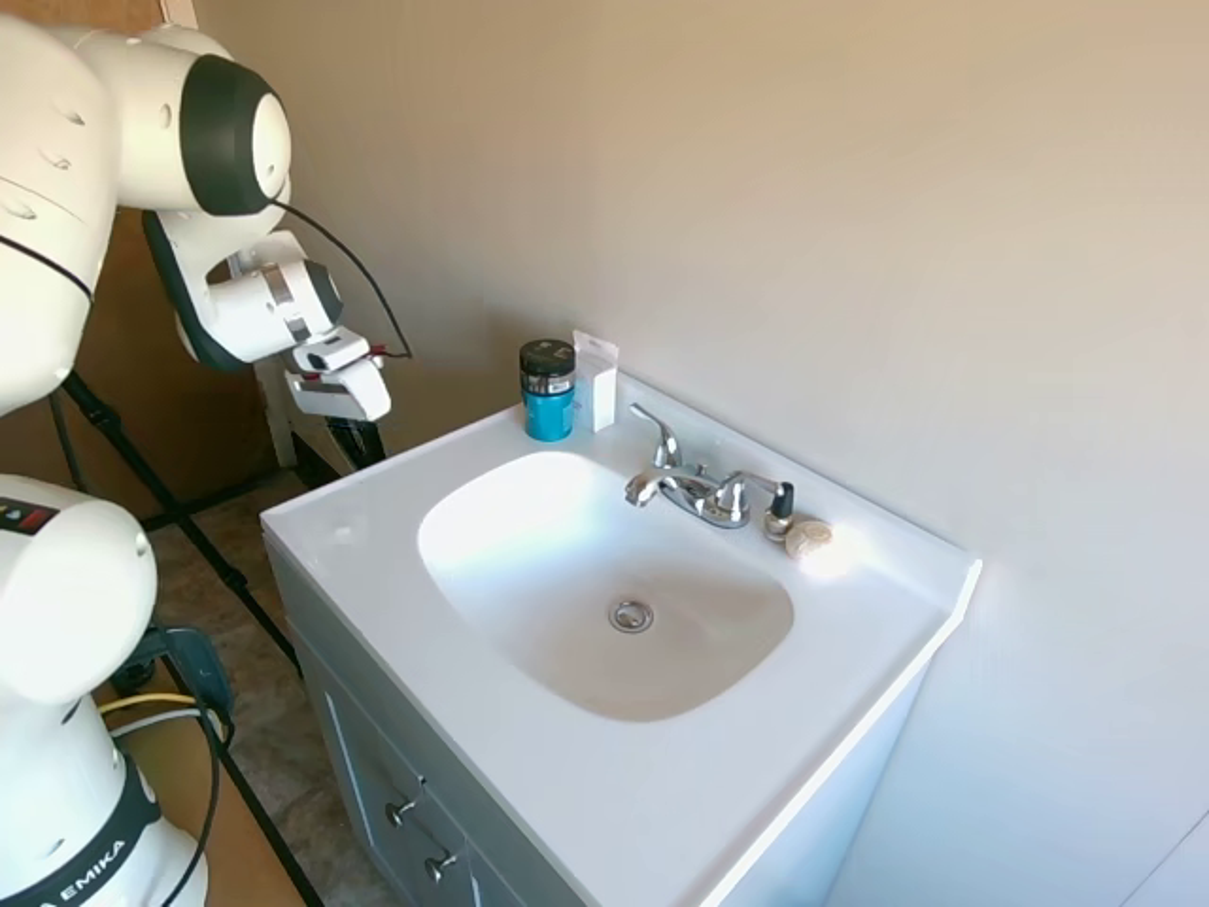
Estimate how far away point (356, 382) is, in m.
0.945
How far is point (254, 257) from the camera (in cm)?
89.5
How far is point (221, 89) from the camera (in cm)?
46.6
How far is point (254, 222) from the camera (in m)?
0.671
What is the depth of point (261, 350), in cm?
85.8
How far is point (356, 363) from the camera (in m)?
0.957
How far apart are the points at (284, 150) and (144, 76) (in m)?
0.088
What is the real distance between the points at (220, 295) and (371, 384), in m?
0.204
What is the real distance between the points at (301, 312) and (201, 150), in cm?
39.8
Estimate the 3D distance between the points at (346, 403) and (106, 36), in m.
0.553
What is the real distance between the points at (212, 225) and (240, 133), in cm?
21.6
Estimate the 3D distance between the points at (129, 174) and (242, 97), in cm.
8.9
